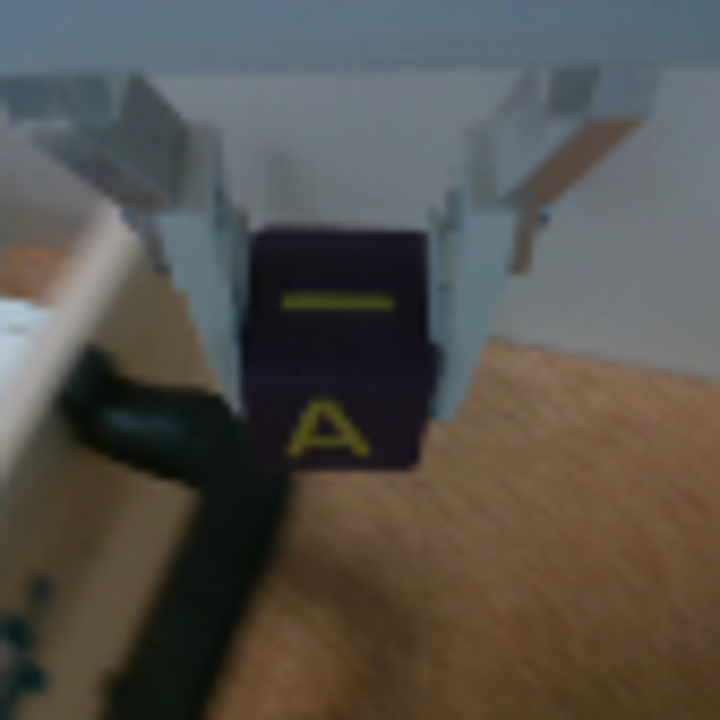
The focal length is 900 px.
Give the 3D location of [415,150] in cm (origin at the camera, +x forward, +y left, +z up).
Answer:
(38.8, -2.0, 9.1)

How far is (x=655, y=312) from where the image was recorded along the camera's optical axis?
0.438m

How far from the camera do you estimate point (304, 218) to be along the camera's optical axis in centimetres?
46.0

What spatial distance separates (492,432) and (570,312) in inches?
2.89

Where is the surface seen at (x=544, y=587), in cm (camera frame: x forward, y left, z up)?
(42.5, -8.2, -10.6)

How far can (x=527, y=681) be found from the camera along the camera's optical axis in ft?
1.318

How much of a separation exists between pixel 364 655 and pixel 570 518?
0.392 feet

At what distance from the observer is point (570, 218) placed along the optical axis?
0.395 meters

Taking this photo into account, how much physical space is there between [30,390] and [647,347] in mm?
310

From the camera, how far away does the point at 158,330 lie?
13.73 inches

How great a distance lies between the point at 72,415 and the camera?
0.295m

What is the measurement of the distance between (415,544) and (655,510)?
0.387 ft

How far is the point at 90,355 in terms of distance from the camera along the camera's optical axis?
0.296 metres

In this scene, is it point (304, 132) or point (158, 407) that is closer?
point (158, 407)

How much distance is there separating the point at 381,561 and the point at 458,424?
0.278 ft

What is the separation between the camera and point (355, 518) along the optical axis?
448mm

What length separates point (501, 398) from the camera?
1.576 feet

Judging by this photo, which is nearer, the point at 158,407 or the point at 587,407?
the point at 158,407

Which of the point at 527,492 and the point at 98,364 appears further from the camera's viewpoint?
the point at 527,492

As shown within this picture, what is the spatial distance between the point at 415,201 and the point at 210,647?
231 millimetres

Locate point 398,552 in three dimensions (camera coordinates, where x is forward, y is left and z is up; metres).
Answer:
(0.438, -0.014, -0.093)
